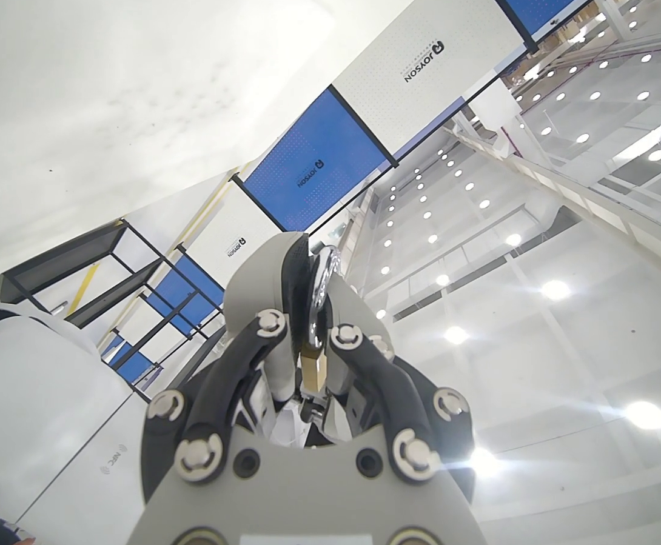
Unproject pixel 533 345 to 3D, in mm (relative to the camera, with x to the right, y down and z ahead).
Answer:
(5530, 1980, 7987)

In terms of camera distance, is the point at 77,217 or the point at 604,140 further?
the point at 604,140

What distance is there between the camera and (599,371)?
6886 millimetres

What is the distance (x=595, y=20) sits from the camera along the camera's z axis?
381.16 inches

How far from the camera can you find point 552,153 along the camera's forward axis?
9786 mm

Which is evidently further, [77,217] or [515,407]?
[515,407]

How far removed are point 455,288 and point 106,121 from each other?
10.768 m

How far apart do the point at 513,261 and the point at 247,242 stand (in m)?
8.723

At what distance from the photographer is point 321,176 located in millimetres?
3275

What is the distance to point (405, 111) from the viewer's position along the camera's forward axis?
2777mm

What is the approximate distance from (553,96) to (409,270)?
8942 mm

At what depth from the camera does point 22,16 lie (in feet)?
0.262

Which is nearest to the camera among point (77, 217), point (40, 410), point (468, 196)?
point (77, 217)

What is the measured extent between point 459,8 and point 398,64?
2.052 ft

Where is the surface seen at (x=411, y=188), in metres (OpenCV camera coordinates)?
(3.636, -3.786, 13.051)

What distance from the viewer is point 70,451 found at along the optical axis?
339 millimetres

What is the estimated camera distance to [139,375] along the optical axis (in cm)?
576.2

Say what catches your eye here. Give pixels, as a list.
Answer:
- shackle (322, 282)
